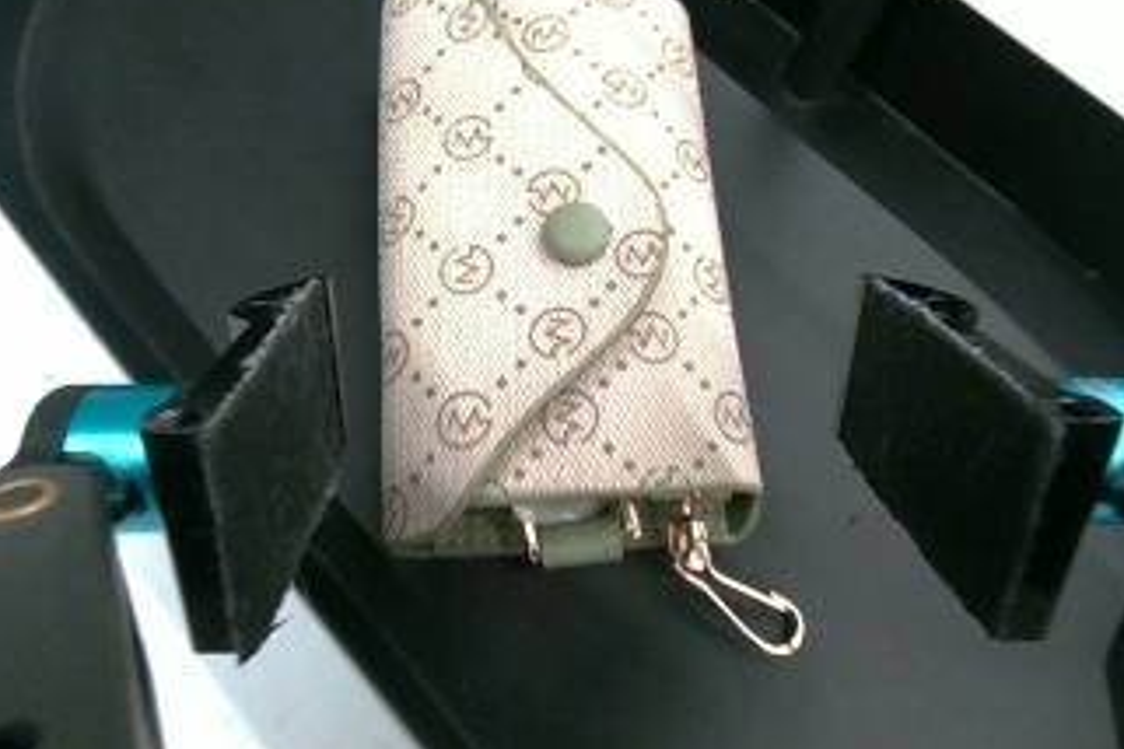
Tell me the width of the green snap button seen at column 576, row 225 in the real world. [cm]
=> 1.0
